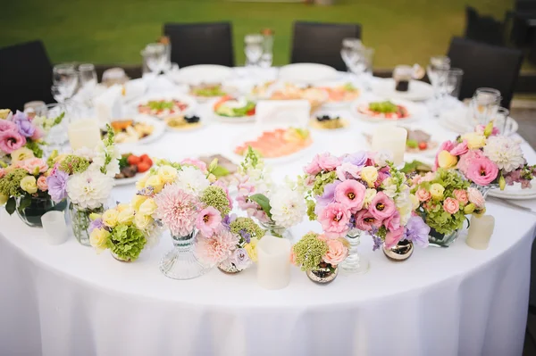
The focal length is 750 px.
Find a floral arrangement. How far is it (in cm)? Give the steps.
Position in the image: (363, 198)
Edges: (304, 169), (425, 228)
Size in the image = √((425 − 304)² + (228 − 169)²) = 135 px
Actual size ≈ 27.4 cm
Depth = focal length × actual size / size in the image = 750 × 27.4 / 135 = 152.2 cm
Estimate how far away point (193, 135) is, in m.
2.242
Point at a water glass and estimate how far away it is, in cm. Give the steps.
Position in the image: (63, 81)
Edges: (62, 102), (66, 63)
Size in the image = √((66 − 62)² + (102 − 63)²) = 39 px
Actual size ≈ 11.9 cm
Depth = focal length × actual size / size in the image = 750 × 11.9 / 39 = 228.8 cm
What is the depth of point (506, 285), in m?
1.749
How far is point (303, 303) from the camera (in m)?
1.551
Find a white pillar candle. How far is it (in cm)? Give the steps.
Position in the image: (273, 262)
Edges: (273, 236), (273, 288)
Size in the image = 288 − 236 = 52 px
Actual size ≈ 10.8 cm
Depth = focal length × actual size / size in the image = 750 × 10.8 / 52 = 155.8 cm
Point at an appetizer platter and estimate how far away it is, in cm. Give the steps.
Position in the image: (136, 129)
Edges: (102, 132), (163, 128)
Size in the image = √((163 − 102)² + (132 − 128)²) = 61 px
Actual size ≈ 18.2 cm
Depth = focal length × actual size / size in the image = 750 × 18.2 / 61 = 223.8 cm
